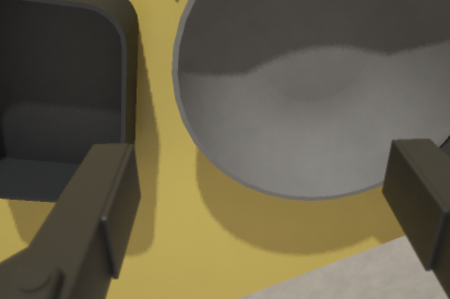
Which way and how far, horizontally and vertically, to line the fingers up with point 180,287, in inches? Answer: Left: 2.0in, down: 8.9in.
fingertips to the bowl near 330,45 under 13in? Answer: Yes.
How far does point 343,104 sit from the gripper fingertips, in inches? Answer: 6.9in.
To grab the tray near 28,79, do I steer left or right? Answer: Left.
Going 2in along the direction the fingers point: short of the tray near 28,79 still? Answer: Yes.
